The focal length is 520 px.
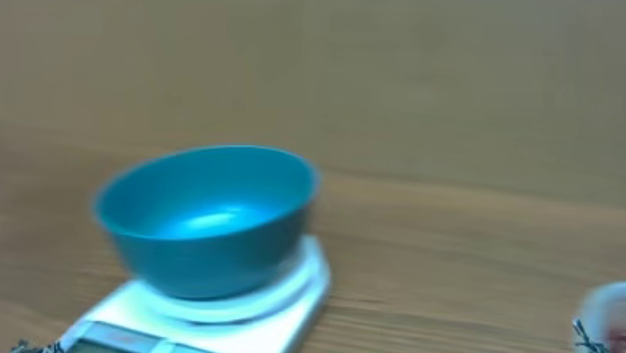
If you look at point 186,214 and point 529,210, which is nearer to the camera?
point 186,214

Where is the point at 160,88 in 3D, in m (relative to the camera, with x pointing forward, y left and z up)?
(0.771, 0.224, 0.129)

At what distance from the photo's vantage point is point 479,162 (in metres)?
0.61

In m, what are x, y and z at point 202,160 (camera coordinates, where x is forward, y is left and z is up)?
(0.480, 0.102, 0.014)

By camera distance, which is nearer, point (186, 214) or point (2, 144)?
point (186, 214)

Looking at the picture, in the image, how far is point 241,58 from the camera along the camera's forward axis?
2.275 feet

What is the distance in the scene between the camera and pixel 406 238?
516mm

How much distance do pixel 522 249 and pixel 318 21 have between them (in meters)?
0.35

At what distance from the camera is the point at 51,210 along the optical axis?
0.62 metres

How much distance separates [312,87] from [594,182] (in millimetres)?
349

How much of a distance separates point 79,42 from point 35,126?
21.3 centimetres

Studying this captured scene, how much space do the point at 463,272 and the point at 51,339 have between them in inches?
13.51

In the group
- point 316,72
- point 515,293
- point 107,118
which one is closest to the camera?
point 515,293

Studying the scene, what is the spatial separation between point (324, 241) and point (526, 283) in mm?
190

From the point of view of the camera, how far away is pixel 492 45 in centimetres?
55.4

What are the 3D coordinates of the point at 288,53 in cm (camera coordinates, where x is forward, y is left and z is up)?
(66.1, 3.1, 15.5)

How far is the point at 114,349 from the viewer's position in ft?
1.17

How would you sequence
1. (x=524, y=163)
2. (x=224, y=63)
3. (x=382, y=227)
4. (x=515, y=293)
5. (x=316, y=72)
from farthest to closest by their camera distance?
1. (x=224, y=63)
2. (x=316, y=72)
3. (x=524, y=163)
4. (x=382, y=227)
5. (x=515, y=293)

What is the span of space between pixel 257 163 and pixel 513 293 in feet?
0.81

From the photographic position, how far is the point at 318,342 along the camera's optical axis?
0.38 meters

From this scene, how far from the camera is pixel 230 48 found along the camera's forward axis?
69.6cm

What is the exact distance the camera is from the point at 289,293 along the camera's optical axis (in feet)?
1.25

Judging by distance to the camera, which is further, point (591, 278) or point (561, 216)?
point (561, 216)
